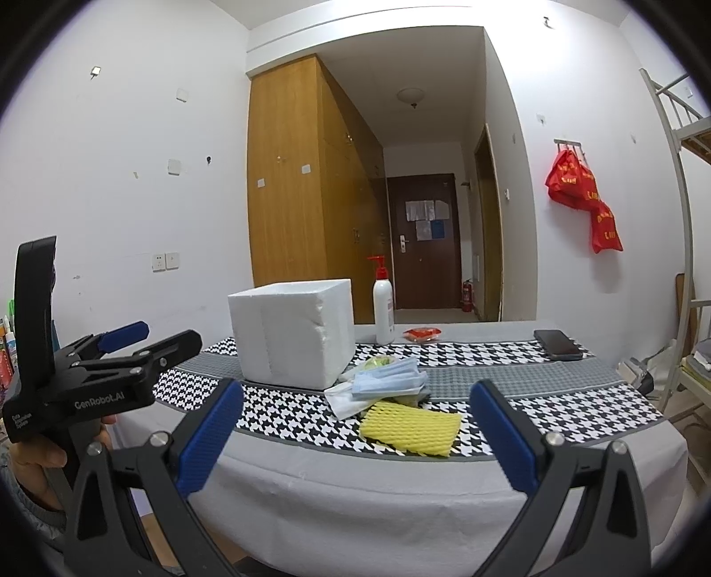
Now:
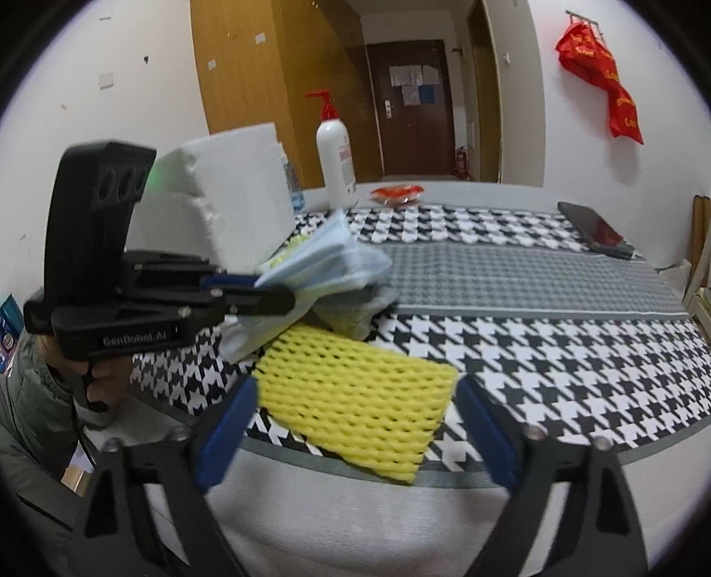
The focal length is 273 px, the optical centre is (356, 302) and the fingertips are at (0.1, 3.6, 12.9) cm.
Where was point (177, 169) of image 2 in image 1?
[309, 305]
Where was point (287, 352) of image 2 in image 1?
[379, 410]
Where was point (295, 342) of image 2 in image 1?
[382, 406]
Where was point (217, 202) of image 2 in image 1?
[328, 330]
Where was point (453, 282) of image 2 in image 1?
[460, 386]
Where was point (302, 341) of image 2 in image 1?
[386, 406]
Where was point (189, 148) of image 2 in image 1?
[320, 294]
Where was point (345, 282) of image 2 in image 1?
[406, 387]
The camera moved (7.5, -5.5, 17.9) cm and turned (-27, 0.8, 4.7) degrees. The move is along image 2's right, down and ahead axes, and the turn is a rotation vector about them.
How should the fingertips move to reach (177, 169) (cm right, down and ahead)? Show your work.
In image 1: (309, 305)
Lens distortion: too large to triangulate
Estimated depth ≈ 17.7 cm
Right of the camera ≈ -15.5 cm
Down from the camera ≈ -11.5 cm
From the fingertips = (right, down, depth) − fingertips = (-15.5, -11.5, 17.7) − (0.1, 3.6, 12.9) = (-15.6, -15.1, 4.8) cm
Between the fingers? no
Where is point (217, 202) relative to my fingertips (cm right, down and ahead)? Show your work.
In image 1: (328, 330)
Lens distortion: too large to triangulate
Estimated depth ≈ 21.7 cm
Right of the camera ≈ -12.9 cm
Down from the camera ≈ -9.3 cm
From the fingertips = (right, down, depth) − fingertips = (-12.9, -9.3, 21.7) − (0.1, 3.6, 12.9) = (-13.0, -12.9, 8.8) cm
Between the fingers? no
